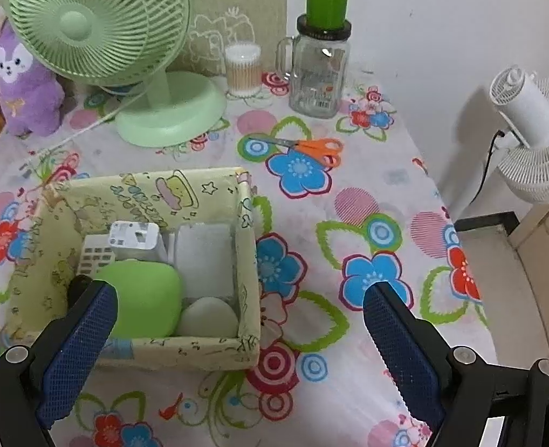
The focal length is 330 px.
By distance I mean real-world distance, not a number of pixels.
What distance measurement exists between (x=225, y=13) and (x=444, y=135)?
1.961 ft

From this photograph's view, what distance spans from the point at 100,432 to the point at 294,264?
0.259 m

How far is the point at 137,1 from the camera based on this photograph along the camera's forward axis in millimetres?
223

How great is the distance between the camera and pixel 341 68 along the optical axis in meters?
0.397

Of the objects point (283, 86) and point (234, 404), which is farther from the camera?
point (283, 86)

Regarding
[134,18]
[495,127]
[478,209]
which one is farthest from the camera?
[478,209]

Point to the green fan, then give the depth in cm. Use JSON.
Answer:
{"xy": [102, 29], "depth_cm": 24.0}

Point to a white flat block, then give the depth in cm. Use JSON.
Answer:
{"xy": [204, 261], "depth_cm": 29.6}

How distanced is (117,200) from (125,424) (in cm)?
21.4

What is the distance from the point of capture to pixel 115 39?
25.3 centimetres

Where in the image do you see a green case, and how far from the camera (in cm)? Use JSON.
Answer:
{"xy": [145, 299], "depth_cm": 25.4}

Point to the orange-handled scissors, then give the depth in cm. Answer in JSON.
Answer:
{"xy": [303, 146], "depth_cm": 43.3}

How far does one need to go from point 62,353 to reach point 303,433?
249 mm

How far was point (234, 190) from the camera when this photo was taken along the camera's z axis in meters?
0.297

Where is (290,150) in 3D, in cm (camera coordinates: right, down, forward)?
(2.2, -9.6, 43.0)

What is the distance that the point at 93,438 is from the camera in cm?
22.8

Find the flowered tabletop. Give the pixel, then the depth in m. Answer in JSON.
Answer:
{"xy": [350, 364], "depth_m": 0.284}

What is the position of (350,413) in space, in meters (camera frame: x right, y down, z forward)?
(0.072, 0.171, 0.259)

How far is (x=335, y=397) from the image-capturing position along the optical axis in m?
0.267

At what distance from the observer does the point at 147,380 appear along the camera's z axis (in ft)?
0.874

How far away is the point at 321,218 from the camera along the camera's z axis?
14.64 inches

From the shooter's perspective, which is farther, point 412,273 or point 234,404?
point 412,273
